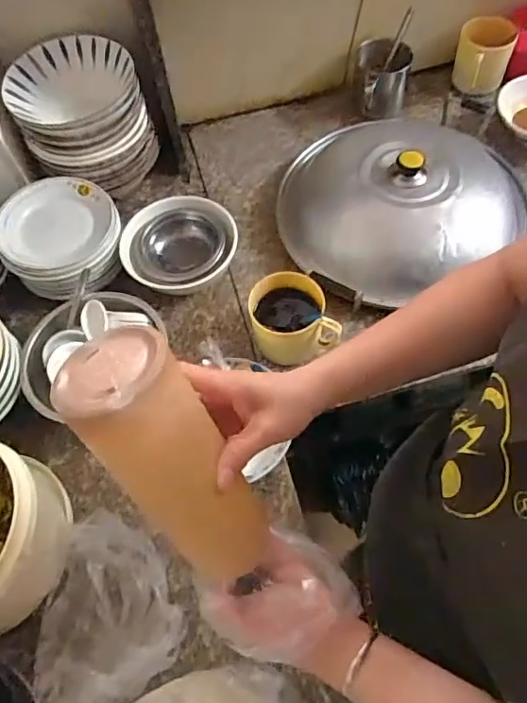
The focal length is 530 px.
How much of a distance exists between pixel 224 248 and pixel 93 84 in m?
0.341

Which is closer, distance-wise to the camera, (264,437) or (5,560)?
(264,437)

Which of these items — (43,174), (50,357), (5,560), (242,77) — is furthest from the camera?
(242,77)

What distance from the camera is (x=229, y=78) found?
3.958 feet

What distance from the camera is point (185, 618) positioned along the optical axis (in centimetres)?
60.3

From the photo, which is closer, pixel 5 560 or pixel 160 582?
pixel 5 560

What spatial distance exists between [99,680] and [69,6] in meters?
0.932

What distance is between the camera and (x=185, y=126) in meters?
0.991

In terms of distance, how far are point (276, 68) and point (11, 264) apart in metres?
0.813

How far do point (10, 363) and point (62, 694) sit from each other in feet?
1.277

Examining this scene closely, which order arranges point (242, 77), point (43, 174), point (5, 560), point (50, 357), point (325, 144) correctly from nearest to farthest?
point (5, 560), point (50, 357), point (43, 174), point (325, 144), point (242, 77)

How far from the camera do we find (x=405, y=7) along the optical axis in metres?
1.158

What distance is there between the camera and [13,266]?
2.471 ft

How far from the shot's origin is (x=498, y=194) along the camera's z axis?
2.662 ft

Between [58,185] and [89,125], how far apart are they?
11.0 centimetres

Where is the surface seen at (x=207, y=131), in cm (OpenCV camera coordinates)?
(-10.4, -40.8, 98.2)

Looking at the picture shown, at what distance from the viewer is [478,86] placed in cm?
96.6

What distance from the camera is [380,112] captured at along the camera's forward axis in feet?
3.222

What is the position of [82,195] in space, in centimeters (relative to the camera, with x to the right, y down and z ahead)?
(-27.4, -23.7, 80.6)

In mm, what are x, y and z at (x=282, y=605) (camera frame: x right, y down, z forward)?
(16, 213, 446)

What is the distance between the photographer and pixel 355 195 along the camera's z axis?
78.6 centimetres

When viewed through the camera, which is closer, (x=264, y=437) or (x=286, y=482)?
(x=264, y=437)

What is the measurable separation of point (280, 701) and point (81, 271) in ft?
1.911
